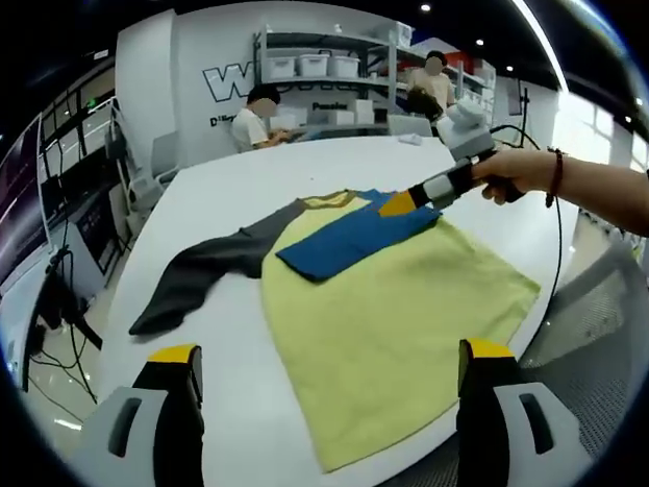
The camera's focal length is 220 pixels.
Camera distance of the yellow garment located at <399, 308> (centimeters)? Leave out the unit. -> 23.7
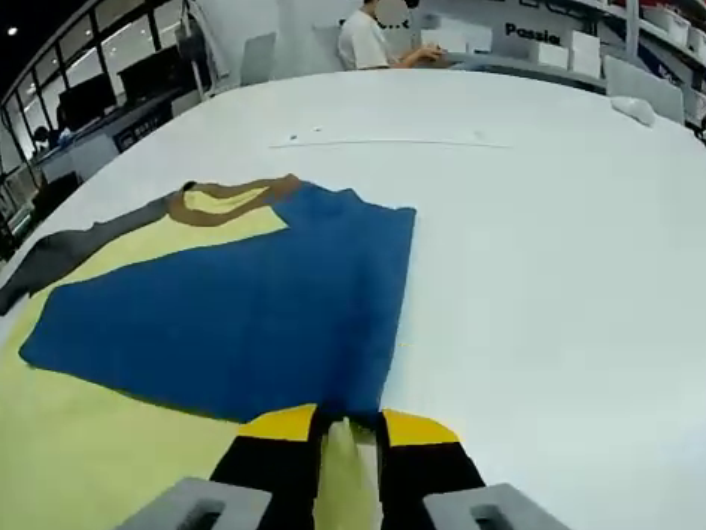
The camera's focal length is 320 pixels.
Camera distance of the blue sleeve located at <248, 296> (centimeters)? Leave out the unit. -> 16.8
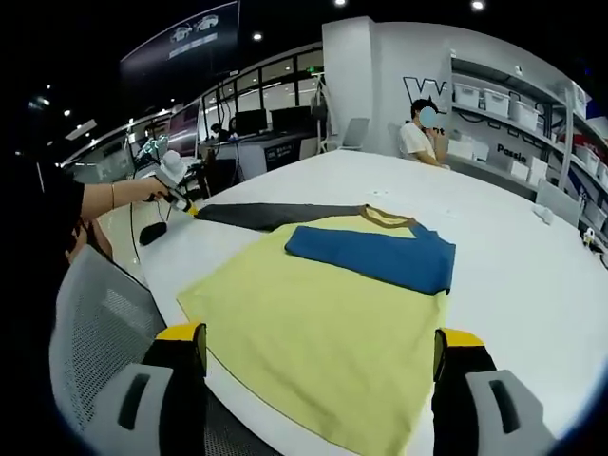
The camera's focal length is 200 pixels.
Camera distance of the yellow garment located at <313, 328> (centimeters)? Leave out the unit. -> 22.7
